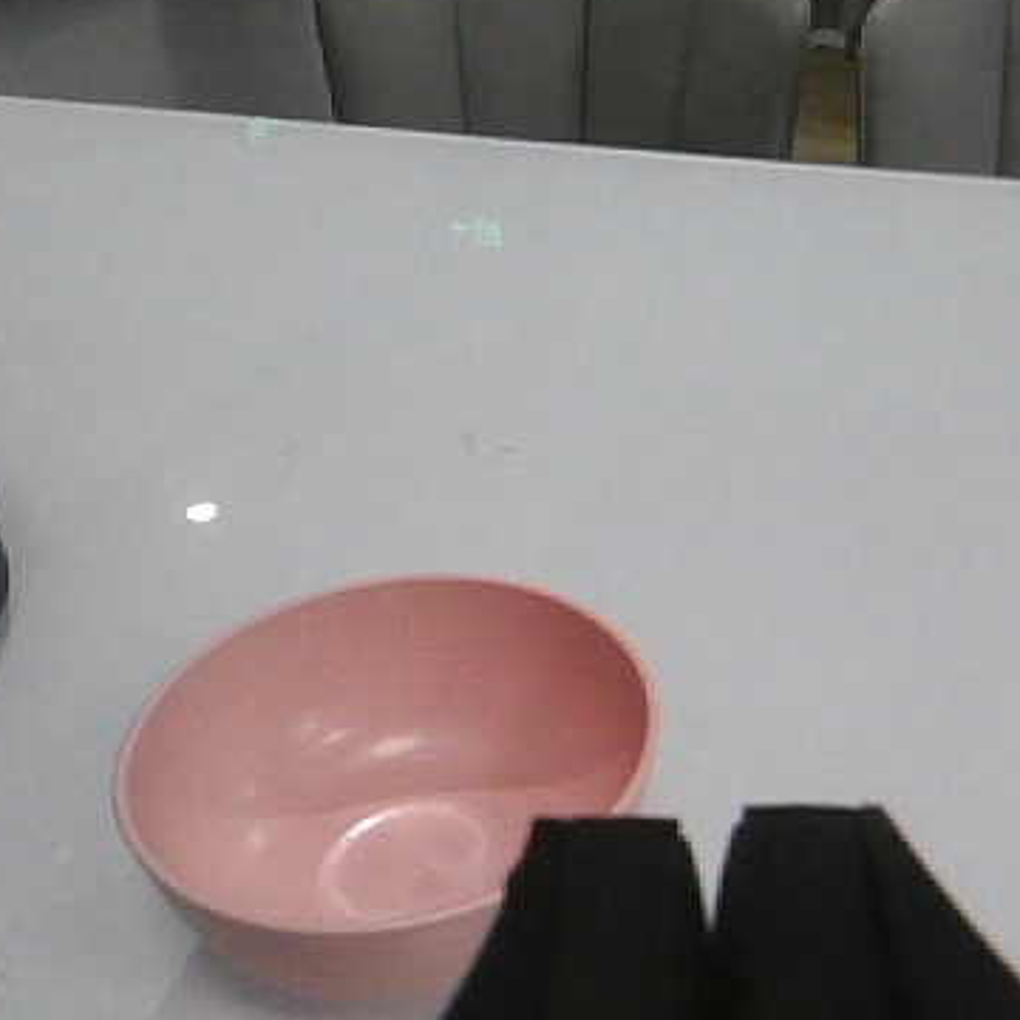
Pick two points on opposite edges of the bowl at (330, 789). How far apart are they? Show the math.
True size ~ 13.4 cm
Edges: (201, 935), (556, 596)
Size in the image = sqrt((556 - 201)**2 + (935 - 596)**2) = 491 px
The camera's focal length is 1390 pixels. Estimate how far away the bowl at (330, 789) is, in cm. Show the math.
Distance = focal length * true size / size in the image = 1390 * 13.4 / 491 = 37.9 cm
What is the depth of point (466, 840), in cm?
39.3
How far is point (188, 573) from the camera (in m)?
0.52
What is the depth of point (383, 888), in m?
0.38
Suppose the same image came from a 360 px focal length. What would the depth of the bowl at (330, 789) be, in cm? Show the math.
Distance = focal length * true size / size in the image = 360 * 13.4 / 491 = 9.8 cm
